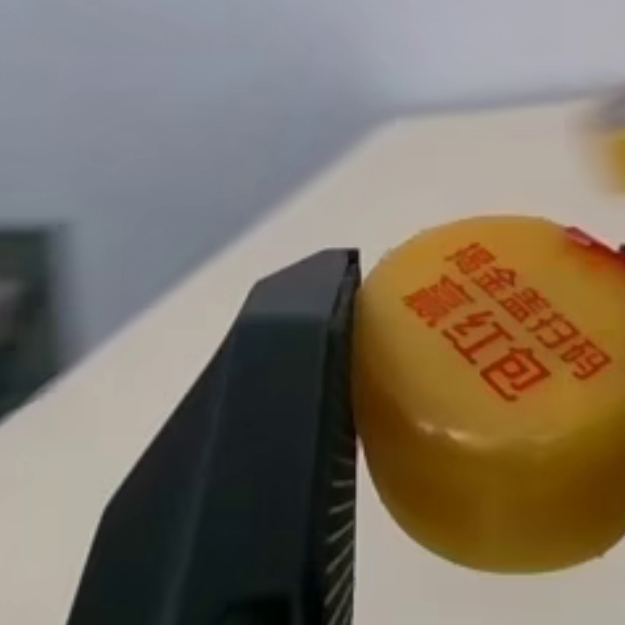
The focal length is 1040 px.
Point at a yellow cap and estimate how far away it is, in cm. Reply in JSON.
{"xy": [510, 338], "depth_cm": 8.6}
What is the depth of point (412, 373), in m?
0.09
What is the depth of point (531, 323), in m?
0.09
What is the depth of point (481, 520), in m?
0.08
